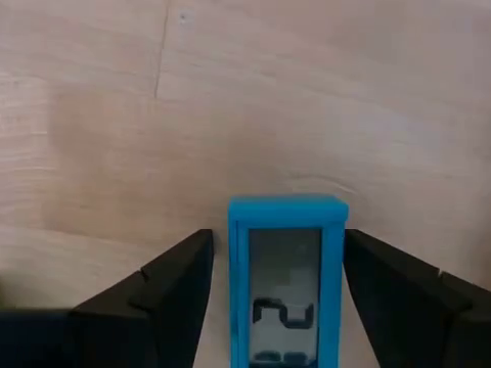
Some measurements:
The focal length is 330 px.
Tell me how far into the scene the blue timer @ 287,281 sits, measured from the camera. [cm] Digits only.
9.9
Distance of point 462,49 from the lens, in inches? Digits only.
4.3
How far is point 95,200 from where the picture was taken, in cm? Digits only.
10.5
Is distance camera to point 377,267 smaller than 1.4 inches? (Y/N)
N
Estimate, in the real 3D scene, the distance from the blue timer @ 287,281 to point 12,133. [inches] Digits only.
3.7
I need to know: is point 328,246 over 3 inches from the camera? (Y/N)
Y
